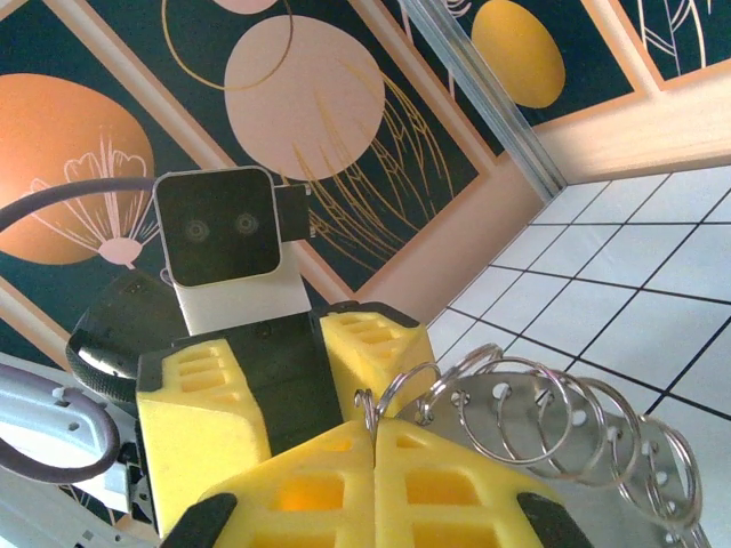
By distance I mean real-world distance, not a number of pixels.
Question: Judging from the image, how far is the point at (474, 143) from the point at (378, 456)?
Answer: Roughly 789 mm

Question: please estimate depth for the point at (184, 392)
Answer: Roughly 109 mm

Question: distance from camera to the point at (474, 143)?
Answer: Roughly 791 mm

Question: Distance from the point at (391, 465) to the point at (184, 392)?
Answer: Roughly 61 mm

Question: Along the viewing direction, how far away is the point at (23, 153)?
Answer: Roughly 618 mm

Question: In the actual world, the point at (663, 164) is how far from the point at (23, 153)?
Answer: Roughly 883 mm

